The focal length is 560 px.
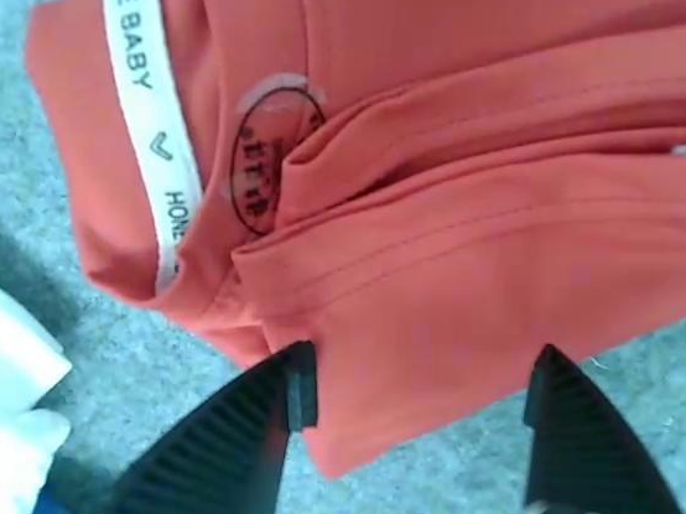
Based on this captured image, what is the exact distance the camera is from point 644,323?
5.48 inches

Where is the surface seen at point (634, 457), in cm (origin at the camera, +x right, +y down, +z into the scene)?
(4.7, 3.2, 8.9)

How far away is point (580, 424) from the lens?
0.10 meters

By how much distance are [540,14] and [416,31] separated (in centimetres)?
2.6

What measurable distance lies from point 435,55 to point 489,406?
10.6cm

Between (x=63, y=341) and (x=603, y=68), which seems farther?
(x=63, y=341)

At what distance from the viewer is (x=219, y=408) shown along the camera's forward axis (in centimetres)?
10.3

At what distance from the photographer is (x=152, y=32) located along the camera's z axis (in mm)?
109

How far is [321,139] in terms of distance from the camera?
0.399 feet

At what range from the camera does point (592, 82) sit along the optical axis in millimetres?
123

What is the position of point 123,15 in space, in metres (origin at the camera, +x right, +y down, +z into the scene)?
(-0.042, -0.046, 0.108)

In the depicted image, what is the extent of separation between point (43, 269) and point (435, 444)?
125 millimetres

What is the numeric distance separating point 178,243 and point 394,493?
0.12 meters

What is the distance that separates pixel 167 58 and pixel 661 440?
18.5 centimetres

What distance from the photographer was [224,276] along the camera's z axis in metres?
0.13

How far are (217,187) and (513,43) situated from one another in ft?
0.23

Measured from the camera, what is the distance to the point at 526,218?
0.13 meters

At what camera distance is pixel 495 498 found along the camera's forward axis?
19.1 cm

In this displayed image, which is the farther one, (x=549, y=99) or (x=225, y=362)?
(x=225, y=362)

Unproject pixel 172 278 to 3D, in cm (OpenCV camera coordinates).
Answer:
(-3.9, 0.5, 12.8)

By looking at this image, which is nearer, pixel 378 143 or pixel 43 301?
pixel 378 143
